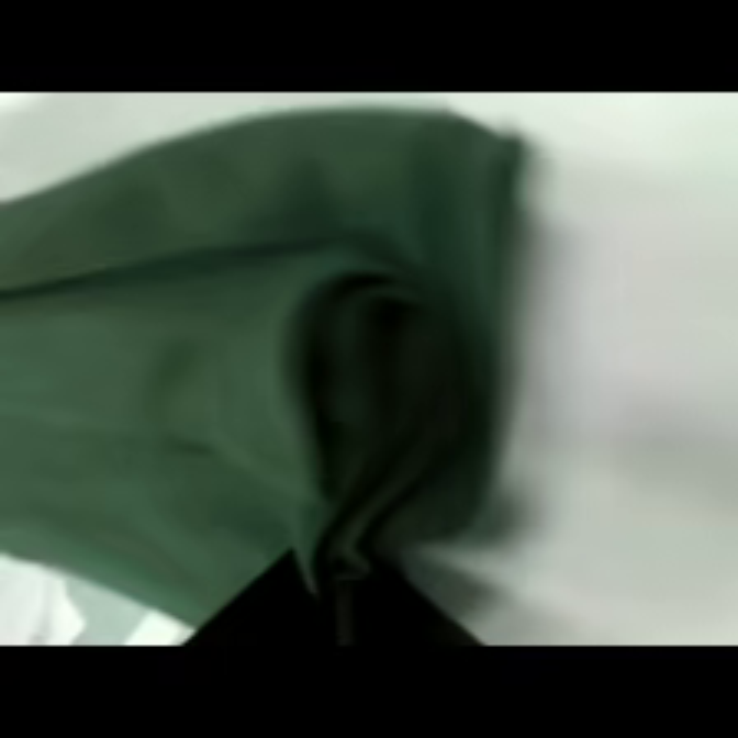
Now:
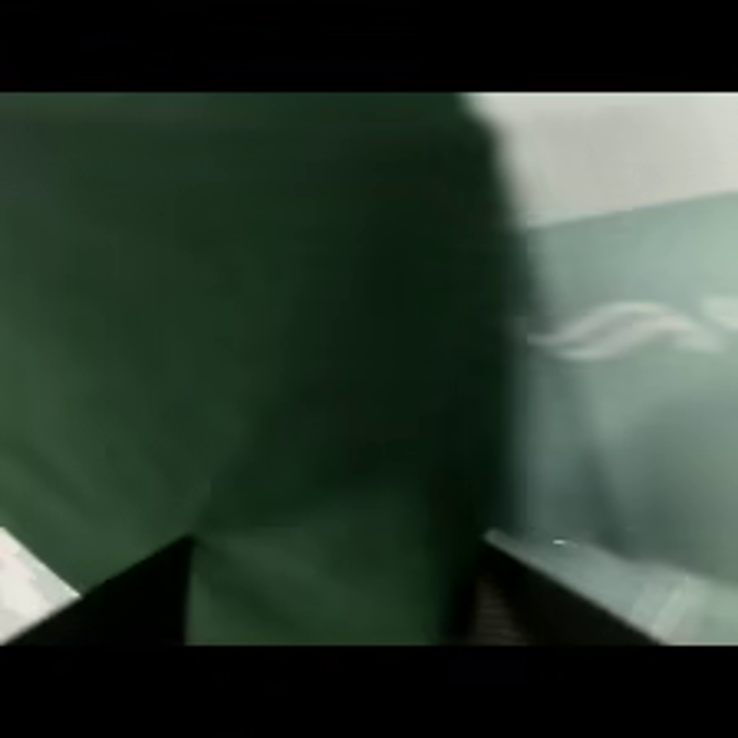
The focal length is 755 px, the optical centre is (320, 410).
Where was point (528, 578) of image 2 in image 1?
on the gripper
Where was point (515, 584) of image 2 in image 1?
on the gripper
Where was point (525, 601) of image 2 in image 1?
on the gripper
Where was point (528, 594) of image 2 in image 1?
on the gripper
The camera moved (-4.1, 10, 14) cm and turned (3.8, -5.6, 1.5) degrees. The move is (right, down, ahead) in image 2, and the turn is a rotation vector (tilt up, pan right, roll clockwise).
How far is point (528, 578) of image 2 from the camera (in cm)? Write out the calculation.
Same point in image 1: it moves with the camera, so can't triangulate
Depth ≈ 16.2 cm
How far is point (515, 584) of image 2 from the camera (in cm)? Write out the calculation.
Same point in image 1: it moves with the camera, so can't triangulate
Depth ≈ 16.2 cm
